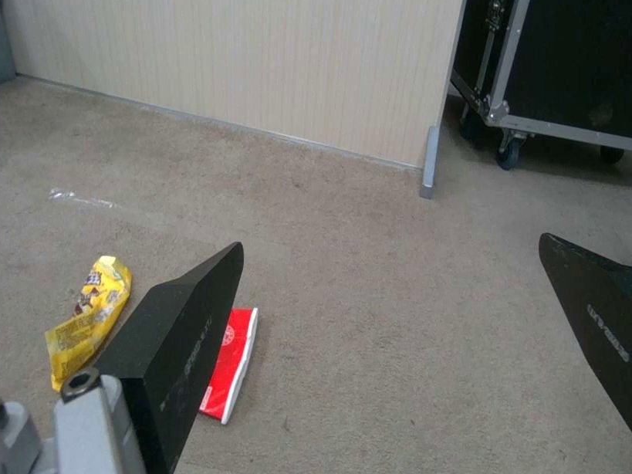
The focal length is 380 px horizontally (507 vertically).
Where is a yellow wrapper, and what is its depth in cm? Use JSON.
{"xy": [86, 315], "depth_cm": 54.1}
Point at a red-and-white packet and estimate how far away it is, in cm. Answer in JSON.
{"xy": [230, 353], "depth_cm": 57.2}
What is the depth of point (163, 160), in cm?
93.0
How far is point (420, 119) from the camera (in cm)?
108.2
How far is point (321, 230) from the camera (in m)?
0.861
